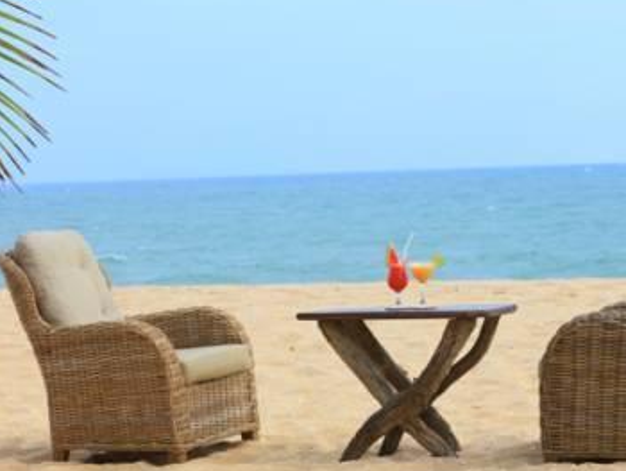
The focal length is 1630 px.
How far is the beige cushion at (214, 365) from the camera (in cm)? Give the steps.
Edges: (181, 367), (252, 357)
Real span ≈ 28.2 cm
Span in pixels = √((252 − 181)² + (367 − 357)²) = 72 px
Depth = focal length × real span ÷ span in pixels = 1630 × 28.2 ÷ 72 = 638.4 cm
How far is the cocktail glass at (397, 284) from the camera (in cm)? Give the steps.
Edges: (392, 265), (401, 304)
Real span ≈ 15.7 cm
Span in pixels = √((401 − 392)² + (304 − 265)²) = 40 px
Depth = focal length × real span ÷ span in pixels = 1630 × 15.7 ÷ 40 = 639.8 cm
